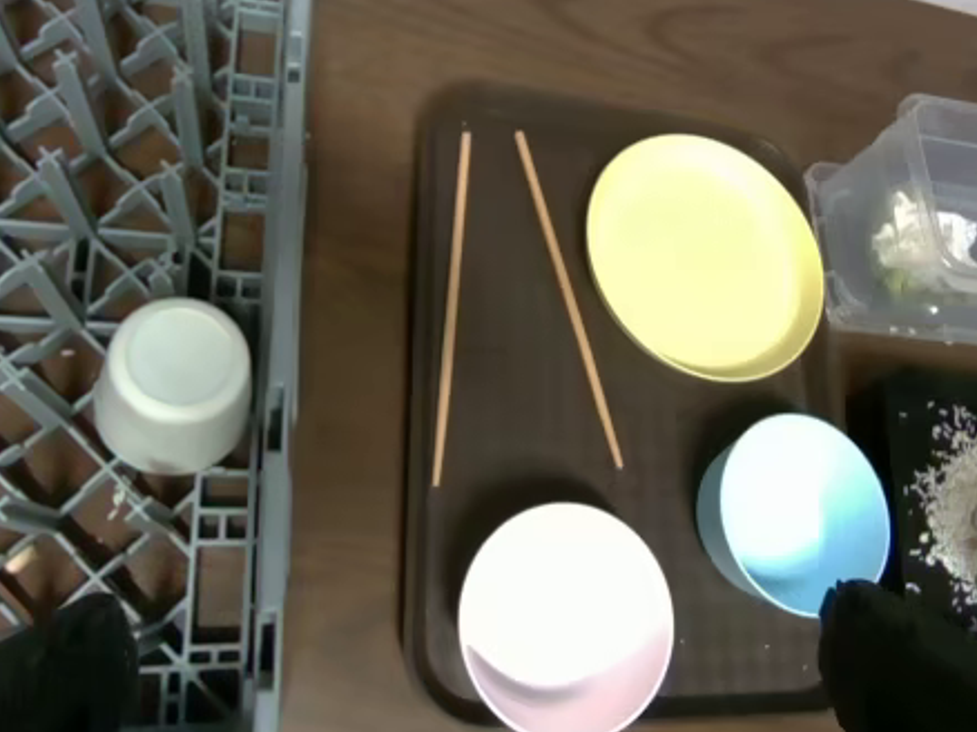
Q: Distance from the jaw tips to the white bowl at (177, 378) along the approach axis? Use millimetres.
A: Approximately 200 millimetres
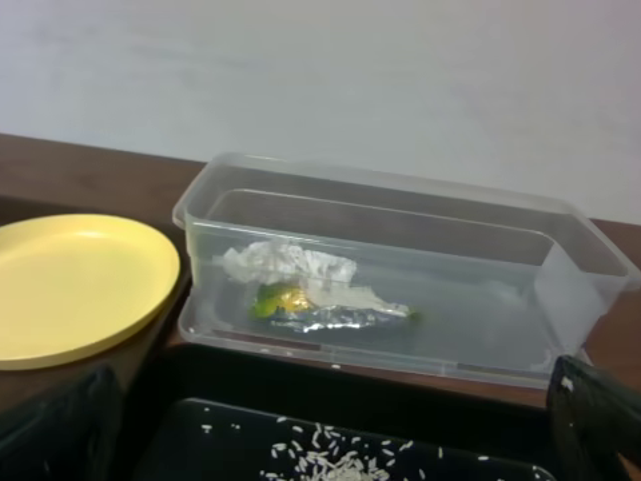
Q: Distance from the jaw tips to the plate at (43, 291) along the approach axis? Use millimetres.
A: Approximately 222 millimetres
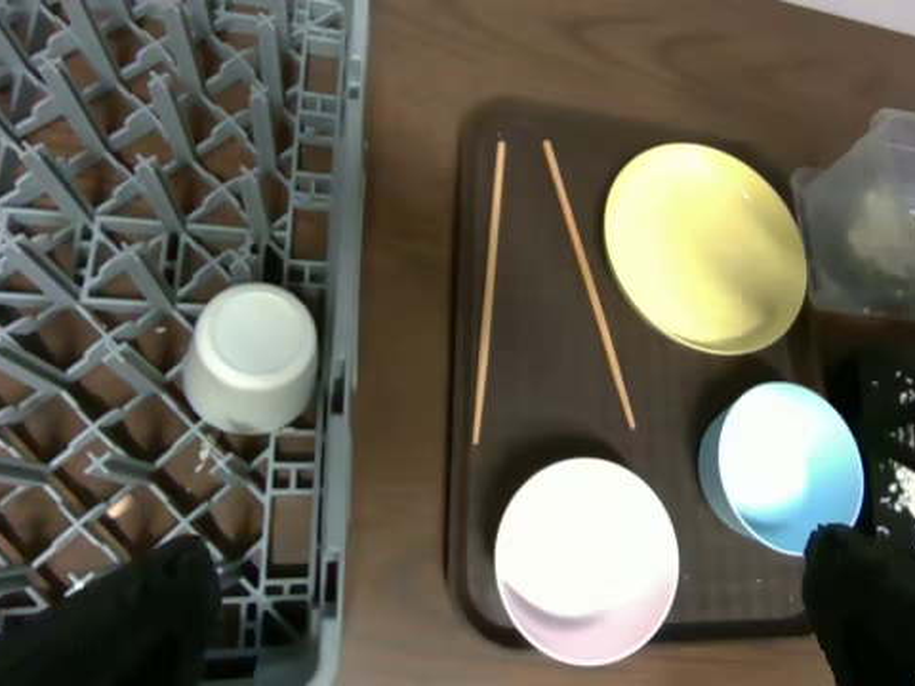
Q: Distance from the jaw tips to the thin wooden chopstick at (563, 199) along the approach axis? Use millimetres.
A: Approximately 425 millimetres
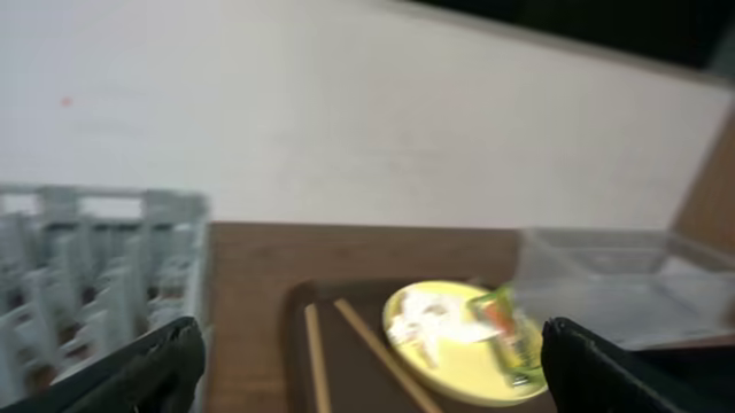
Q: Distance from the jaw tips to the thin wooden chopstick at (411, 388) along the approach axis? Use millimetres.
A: Approximately 164 millimetres
